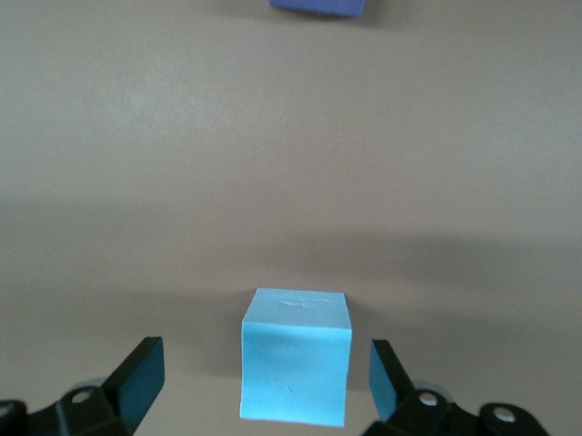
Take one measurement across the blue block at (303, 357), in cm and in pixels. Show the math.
True size ≈ 6.0 cm
Edges: (241, 353), (349, 360)
Size in pixels = √((349 - 241)² + (360 - 353)²) = 108 px
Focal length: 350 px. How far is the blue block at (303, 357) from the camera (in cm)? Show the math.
Distance from the camera = focal length × true size / size in pixels = 350 × 6.0 / 108 = 19.4 cm
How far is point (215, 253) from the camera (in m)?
0.252
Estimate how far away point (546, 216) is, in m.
0.238
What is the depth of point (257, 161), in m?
0.243
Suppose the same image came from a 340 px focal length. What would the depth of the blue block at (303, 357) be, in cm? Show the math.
Distance from the camera = focal length × true size / size in pixels = 340 × 6.0 / 108 = 18.9 cm
